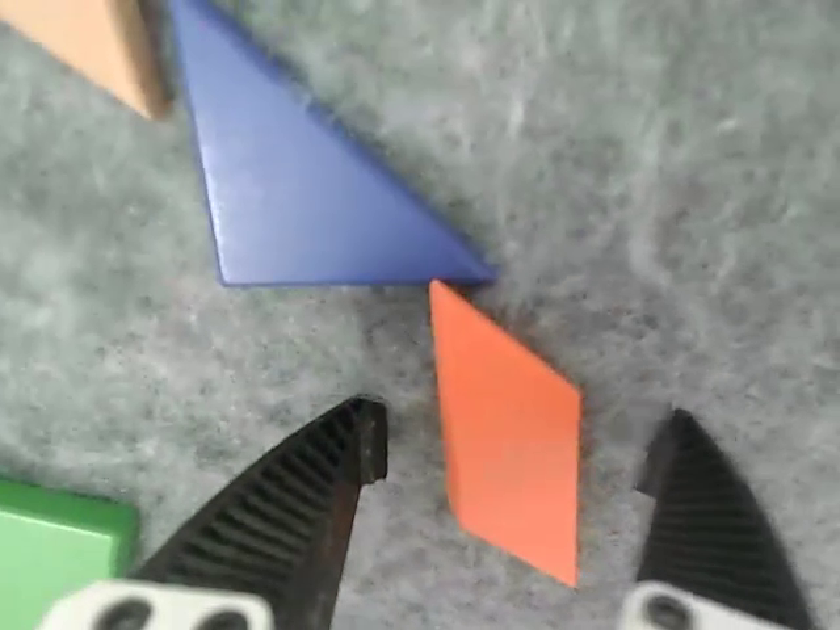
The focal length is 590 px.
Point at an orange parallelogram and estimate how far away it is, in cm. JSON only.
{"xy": [505, 428], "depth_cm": 11.1}
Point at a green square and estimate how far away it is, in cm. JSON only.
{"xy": [54, 550], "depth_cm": 11.9}
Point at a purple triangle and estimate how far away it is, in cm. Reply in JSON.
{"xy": [294, 198], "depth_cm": 9.8}
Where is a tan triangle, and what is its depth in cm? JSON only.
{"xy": [97, 45], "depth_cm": 8.9}
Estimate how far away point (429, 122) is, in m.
0.100
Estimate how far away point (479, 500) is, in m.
0.116
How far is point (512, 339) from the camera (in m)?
0.106
